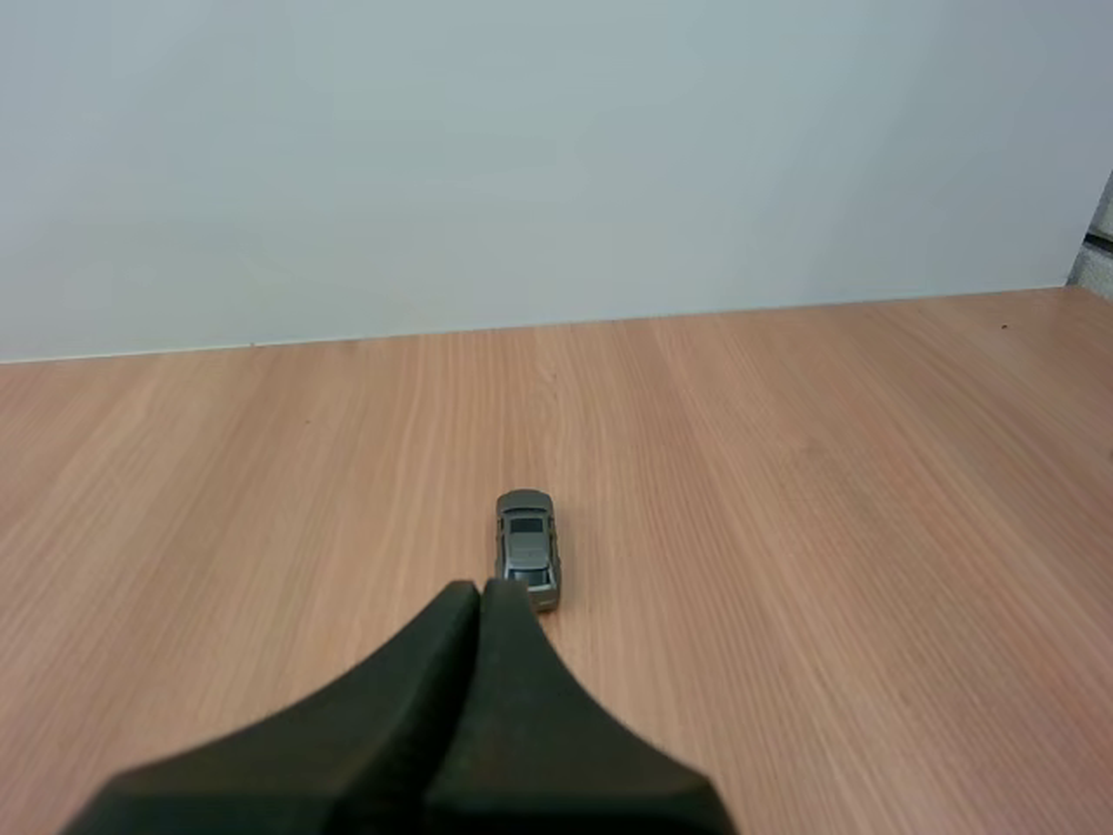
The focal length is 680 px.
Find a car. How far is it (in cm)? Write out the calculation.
Pixel: (527, 557)
Edge pixels: (498, 550), (557, 550)
Apparent size = 557 - 498 = 59 px
Actual size ≈ 2.4 cm
Depth = focal length × actual size / apparent size = 680 × 2.4 / 59 = 27.7 cm
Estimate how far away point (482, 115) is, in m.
0.405
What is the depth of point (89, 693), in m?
0.251
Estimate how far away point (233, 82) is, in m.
0.383
